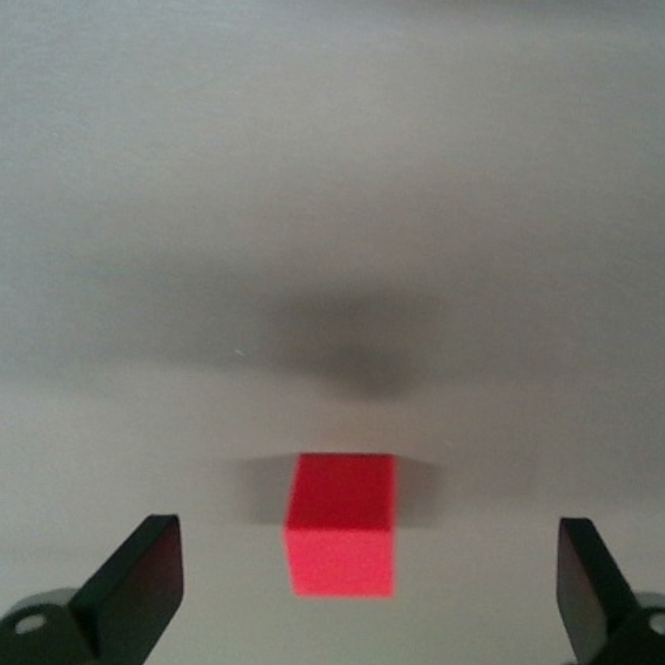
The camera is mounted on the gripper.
Do you have the red cube in sight?

yes

